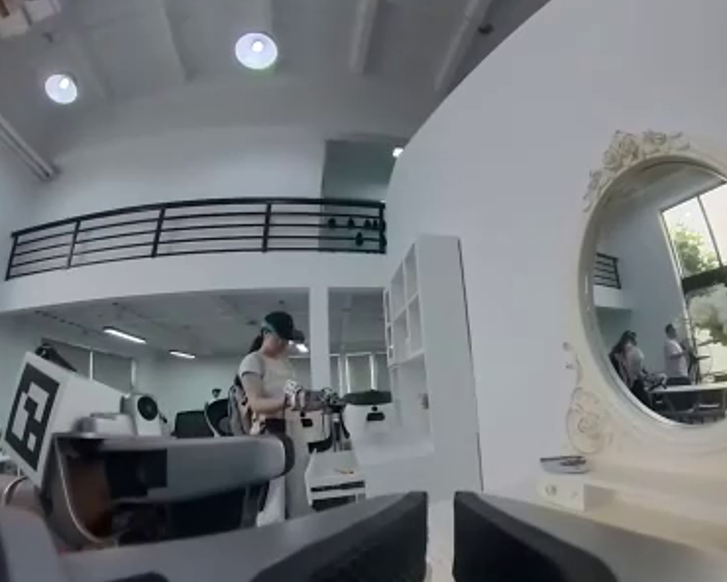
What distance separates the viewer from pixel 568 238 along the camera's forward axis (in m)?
0.674

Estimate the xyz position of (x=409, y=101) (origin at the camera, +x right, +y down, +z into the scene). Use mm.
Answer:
(635, -3231, 4693)

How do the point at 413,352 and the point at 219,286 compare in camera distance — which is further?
the point at 219,286

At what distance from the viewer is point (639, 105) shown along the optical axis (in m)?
0.471

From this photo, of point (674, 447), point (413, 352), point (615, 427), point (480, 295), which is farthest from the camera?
point (413, 352)

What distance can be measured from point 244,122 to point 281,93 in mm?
745

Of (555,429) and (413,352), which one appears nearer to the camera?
(555,429)

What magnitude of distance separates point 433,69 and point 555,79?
506.0 cm

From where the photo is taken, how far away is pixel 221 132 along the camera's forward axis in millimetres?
4529

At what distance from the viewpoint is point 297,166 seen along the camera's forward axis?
14.774ft

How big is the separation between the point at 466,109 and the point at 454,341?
1.324m

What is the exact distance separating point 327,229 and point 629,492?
4199 mm

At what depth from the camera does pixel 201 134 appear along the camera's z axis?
4.475 m

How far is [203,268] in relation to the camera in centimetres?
368.1

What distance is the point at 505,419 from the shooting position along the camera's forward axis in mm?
992

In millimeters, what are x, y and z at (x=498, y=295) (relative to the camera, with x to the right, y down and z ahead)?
(540, 8, 1114)

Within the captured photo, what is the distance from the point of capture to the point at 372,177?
4851mm

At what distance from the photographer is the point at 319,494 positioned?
1.157 meters

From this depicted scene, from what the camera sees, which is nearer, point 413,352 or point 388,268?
point 413,352

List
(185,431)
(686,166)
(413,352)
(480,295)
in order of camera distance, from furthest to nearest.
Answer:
(185,431)
(413,352)
(480,295)
(686,166)

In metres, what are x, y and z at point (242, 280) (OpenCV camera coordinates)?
(-1.473, -0.154, 3.661)

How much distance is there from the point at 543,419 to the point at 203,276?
3898mm

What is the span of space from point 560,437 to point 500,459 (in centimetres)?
44.5
